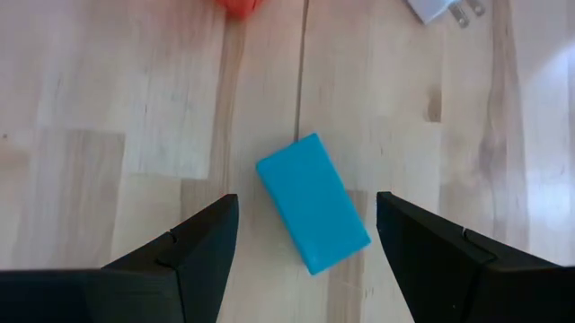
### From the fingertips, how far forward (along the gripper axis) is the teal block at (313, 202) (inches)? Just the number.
1.2

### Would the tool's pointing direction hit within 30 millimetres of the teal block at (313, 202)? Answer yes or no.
yes

